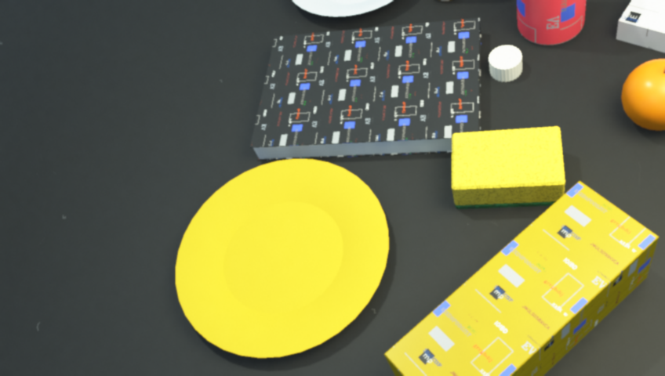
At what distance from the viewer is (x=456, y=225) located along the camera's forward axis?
0.617 metres

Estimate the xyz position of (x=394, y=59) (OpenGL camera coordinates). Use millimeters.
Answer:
(64, 133, -712)

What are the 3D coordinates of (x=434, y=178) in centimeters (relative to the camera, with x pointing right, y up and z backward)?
(9.6, 0.9, -64.9)

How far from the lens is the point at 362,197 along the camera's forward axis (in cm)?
64.1

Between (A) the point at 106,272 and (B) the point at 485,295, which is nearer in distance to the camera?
(B) the point at 485,295

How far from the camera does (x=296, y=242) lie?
0.643 metres

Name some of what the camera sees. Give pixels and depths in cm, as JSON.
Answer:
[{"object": "sponge", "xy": [507, 168], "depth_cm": 59.3}, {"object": "plate", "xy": [281, 258], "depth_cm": 63.8}, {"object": "book", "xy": [370, 92], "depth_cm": 69.6}, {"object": "cap", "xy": [505, 63], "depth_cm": 68.0}]

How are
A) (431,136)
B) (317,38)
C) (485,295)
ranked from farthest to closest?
(317,38) > (431,136) > (485,295)

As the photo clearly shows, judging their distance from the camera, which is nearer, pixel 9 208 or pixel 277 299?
pixel 277 299

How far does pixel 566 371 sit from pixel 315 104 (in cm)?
34.8

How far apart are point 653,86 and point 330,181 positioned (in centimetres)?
29.5

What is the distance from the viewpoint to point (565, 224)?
0.517 meters

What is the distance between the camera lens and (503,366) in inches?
18.52

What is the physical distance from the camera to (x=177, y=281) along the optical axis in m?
0.639

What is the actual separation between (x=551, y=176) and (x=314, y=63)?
0.937 feet

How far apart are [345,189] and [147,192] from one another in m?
0.221

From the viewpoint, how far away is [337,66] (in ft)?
2.381

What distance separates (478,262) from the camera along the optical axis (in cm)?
59.2
